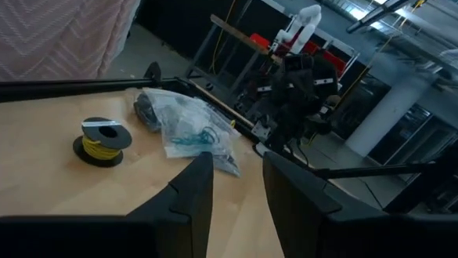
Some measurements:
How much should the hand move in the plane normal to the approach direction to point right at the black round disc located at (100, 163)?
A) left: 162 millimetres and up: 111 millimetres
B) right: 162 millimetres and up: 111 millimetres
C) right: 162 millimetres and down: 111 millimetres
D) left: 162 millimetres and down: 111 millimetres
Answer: D
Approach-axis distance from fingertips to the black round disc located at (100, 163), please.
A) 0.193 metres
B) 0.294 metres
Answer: A
